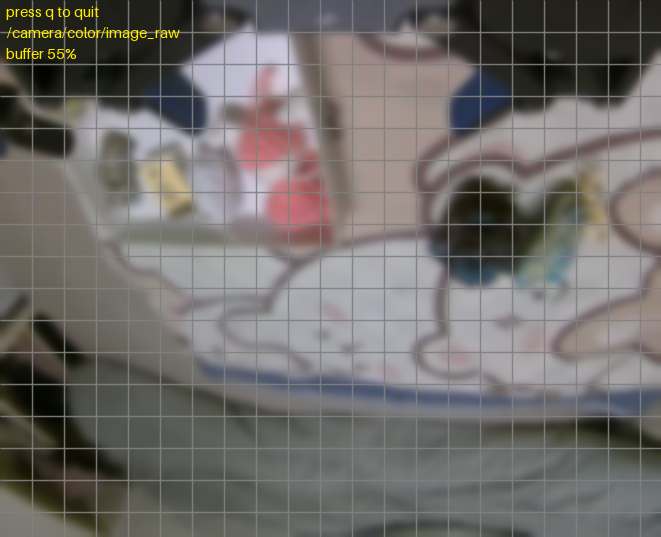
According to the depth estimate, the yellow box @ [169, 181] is 35.0 cm from the camera.
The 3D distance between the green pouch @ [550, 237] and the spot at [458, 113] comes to 17.3 cm.
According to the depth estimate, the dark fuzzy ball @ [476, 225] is 26.9 cm from the camera.
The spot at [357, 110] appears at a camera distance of 27.7 cm.
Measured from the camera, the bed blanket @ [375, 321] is 45.8 cm away.
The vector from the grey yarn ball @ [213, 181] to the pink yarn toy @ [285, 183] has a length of 7.4 cm.
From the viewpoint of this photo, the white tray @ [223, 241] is 37.1 cm away.
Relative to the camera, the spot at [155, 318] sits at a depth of 66.1 cm.
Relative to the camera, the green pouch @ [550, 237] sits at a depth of 24.0 cm.
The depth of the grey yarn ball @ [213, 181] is 32.3 cm.
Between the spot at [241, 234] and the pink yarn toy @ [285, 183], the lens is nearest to the pink yarn toy @ [285, 183].
